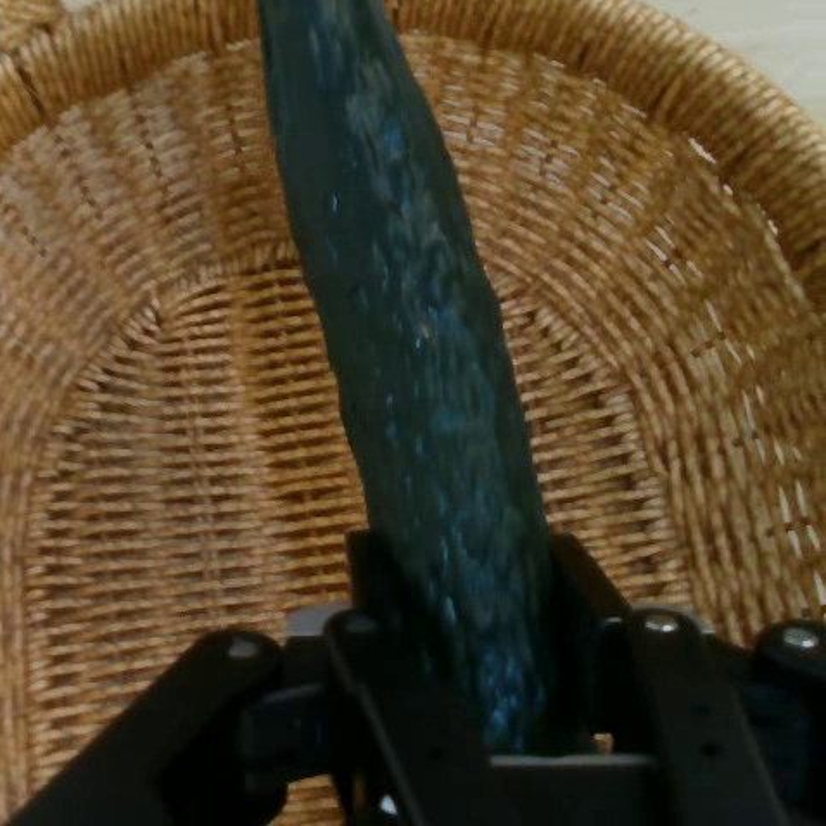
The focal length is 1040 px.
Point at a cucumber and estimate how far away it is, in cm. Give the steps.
Pixel: (382, 230)
Edge pixels: (340, 391), (505, 347)
Size in the image = √((505 - 340)² + (391 - 347)²) = 171 px
Actual size ≈ 2.7 cm
Distance = focal length × actual size / size in the image = 1040 × 2.7 / 171 = 16.4 cm
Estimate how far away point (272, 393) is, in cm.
30.0
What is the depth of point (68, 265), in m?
0.306
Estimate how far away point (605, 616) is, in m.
0.141
